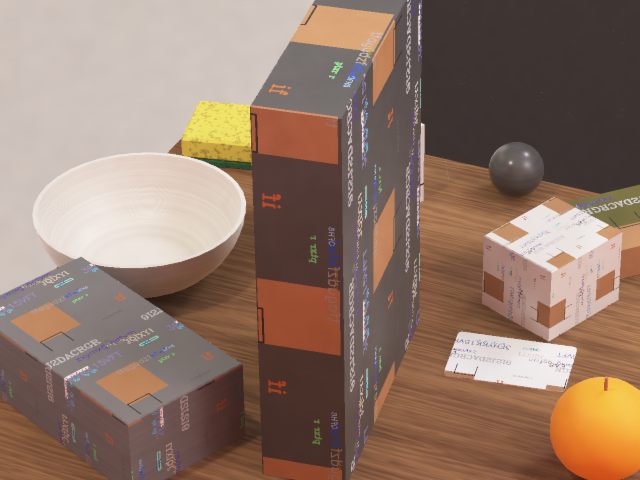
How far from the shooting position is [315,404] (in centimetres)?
165.3

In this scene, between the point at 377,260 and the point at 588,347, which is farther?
the point at 588,347

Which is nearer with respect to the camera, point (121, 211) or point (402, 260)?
point (402, 260)

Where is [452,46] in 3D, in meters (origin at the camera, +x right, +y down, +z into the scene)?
(0.124, -0.181, 2.390)

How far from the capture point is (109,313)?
5.742ft

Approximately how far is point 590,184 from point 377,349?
73.0 cm

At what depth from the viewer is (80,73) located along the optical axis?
387.6 cm

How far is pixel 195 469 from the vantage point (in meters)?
1.71

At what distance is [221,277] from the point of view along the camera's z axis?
1894mm

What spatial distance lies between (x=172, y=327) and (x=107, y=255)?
19.4 cm

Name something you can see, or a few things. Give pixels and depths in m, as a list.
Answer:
- bowl (142, 219): 1.940 m
- box (551, 268): 1.790 m

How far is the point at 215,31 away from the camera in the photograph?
3980mm

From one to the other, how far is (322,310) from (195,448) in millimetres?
157

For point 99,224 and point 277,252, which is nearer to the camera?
point 277,252

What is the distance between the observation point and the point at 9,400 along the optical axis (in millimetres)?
1764

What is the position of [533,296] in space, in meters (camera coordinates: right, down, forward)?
(0.152, 0.040, 1.811)

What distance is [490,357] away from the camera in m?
1.80

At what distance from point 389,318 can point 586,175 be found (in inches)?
27.54
